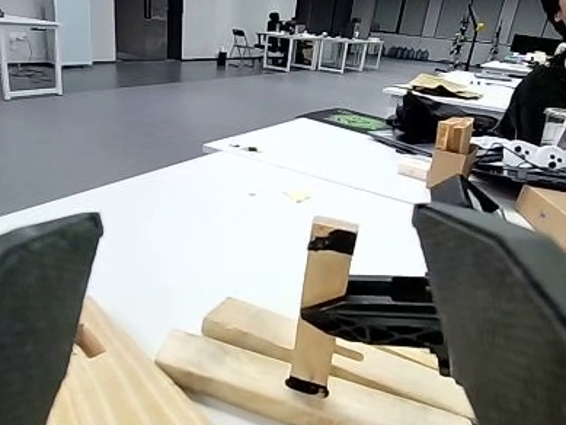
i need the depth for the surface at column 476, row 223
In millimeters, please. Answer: 81
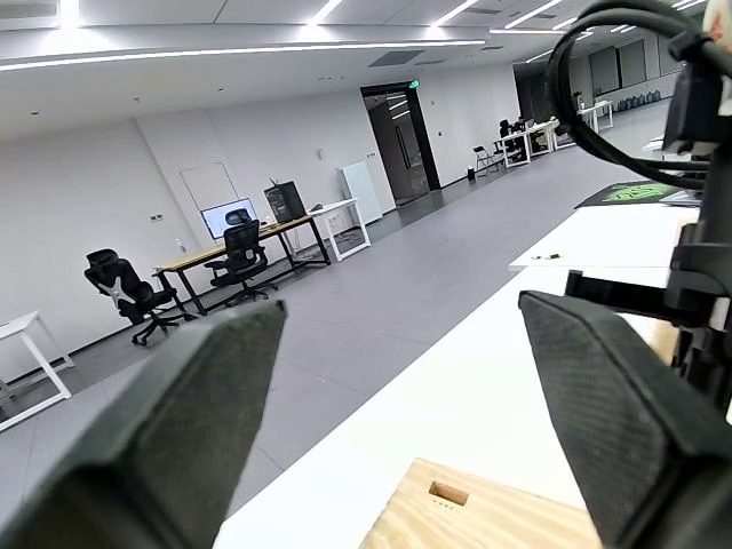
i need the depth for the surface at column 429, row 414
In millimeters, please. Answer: 404
